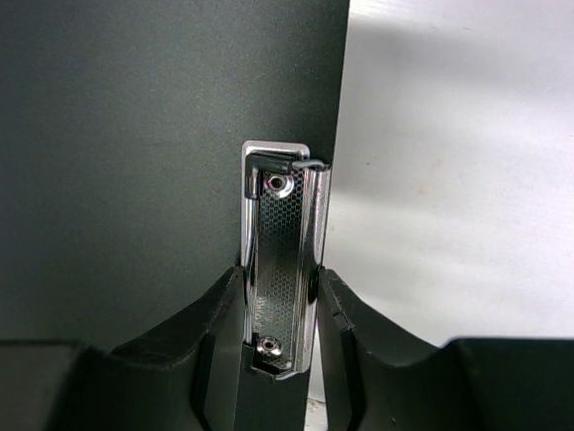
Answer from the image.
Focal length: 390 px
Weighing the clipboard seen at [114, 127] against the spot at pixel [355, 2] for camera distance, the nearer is the clipboard seen at [114, 127].
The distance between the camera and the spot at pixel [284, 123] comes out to 4.8 inches.
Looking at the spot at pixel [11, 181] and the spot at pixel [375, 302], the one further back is the spot at pixel [375, 302].
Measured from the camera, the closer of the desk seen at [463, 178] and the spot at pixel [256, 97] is the spot at pixel [256, 97].
